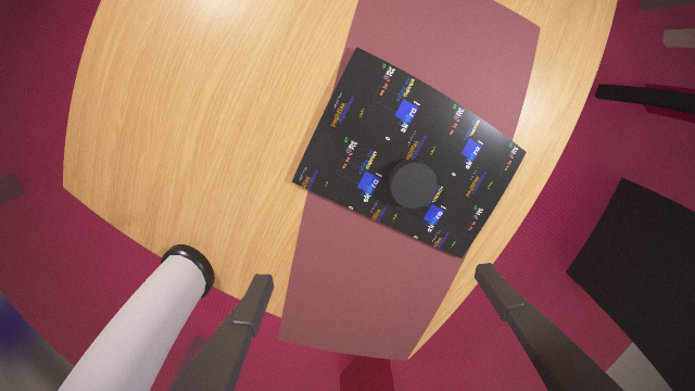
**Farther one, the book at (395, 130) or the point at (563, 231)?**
The point at (563, 231).

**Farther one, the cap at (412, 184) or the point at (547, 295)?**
The point at (547, 295).

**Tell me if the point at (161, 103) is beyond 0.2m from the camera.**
Yes.

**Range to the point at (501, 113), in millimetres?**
302mm.

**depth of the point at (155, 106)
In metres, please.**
0.295m.

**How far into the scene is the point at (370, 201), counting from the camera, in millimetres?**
329mm.

